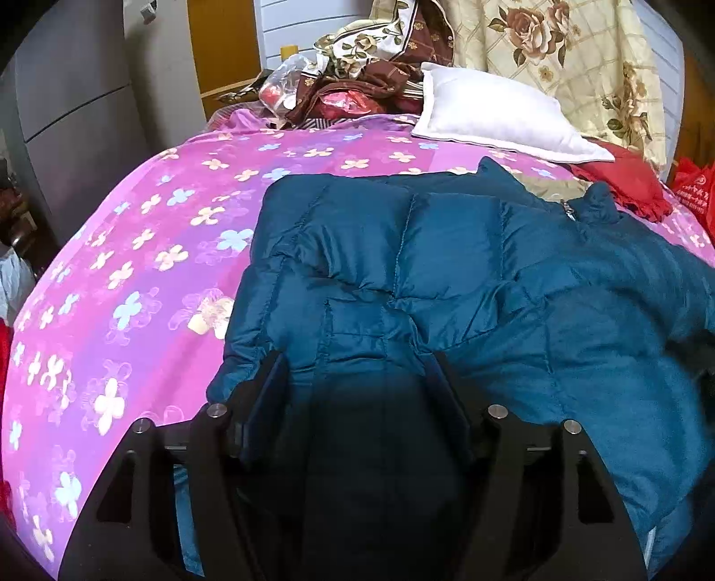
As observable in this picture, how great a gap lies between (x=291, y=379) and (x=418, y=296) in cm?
7.7

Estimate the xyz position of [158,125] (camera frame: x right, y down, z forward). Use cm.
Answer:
(-102.0, -87.5, 96.7)

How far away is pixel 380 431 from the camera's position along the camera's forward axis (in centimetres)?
10.0

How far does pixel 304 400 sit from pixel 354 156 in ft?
1.167

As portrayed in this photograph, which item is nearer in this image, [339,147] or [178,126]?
[339,147]

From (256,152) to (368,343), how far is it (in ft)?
1.467

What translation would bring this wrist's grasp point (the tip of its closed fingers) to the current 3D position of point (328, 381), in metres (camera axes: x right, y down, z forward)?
(-0.011, 0.004, -0.015)

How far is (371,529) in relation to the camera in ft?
0.216

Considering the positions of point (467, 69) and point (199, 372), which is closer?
point (199, 372)

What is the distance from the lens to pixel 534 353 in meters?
0.109

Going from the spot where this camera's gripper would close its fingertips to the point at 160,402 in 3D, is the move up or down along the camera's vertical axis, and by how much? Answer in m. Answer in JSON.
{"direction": "down", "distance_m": 0.033}

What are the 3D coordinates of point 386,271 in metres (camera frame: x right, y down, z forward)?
(0.017, -0.012, 0.147)

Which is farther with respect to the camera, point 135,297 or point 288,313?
point 135,297

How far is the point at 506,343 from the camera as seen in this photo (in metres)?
0.117

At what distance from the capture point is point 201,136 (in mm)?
515

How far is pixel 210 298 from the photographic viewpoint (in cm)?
18.7

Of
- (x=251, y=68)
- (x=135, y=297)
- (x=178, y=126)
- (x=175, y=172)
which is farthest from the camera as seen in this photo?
(x=178, y=126)

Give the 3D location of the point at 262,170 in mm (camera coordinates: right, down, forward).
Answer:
(-132, -176, 356)

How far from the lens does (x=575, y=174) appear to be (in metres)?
0.354

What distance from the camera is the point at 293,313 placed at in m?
0.127

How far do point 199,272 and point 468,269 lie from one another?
207mm

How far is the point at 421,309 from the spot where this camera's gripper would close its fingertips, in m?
0.043

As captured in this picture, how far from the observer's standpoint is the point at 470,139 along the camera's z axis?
41.9 centimetres

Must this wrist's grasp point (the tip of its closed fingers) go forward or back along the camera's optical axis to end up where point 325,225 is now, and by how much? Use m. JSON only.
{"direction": "forward", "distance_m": 0.024}

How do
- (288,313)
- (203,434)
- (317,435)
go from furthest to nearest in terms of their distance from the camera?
(288,313)
(317,435)
(203,434)

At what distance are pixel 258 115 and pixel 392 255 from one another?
2.254 ft

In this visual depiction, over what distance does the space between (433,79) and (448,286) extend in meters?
0.680
